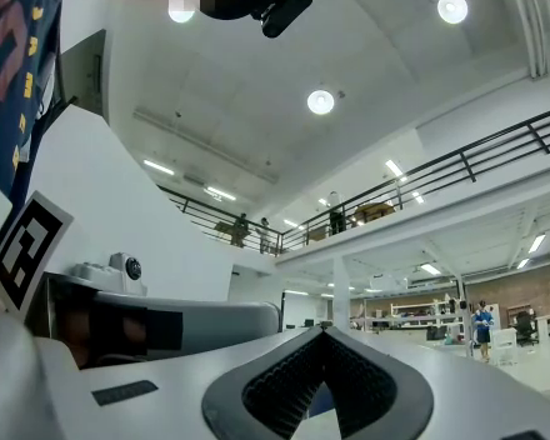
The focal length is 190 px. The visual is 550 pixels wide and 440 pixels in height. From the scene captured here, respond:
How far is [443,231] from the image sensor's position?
6.620ft

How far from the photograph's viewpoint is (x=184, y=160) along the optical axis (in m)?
6.685

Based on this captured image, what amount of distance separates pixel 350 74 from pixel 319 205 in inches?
178.05

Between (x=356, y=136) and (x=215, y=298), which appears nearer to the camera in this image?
(x=215, y=298)

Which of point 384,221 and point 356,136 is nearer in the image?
point 384,221

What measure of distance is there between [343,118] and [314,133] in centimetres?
90.1

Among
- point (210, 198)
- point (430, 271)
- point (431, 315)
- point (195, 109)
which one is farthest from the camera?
point (210, 198)

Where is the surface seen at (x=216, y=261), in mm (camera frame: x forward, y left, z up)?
(3120, 971, -672)

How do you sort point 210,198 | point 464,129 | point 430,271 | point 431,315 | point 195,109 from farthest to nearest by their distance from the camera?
point 210,198 → point 195,109 → point 430,271 → point 464,129 → point 431,315

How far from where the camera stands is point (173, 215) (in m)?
2.787

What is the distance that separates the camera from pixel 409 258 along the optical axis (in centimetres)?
366.9

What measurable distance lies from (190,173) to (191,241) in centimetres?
515.3

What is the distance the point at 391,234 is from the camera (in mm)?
2593

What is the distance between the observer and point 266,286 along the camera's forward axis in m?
6.044

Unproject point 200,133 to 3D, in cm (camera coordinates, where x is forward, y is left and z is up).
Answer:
(569.3, 235.6, 265.0)

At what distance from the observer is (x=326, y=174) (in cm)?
483.2

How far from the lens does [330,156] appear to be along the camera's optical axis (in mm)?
4822

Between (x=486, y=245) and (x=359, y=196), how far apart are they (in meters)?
3.102

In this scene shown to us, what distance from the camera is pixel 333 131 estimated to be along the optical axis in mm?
4875

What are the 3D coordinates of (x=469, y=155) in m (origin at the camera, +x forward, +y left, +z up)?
(1.931, -2.960, 1.136)

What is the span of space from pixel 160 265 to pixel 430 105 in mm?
5453

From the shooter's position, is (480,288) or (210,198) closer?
(480,288)

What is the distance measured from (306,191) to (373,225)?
2946 millimetres
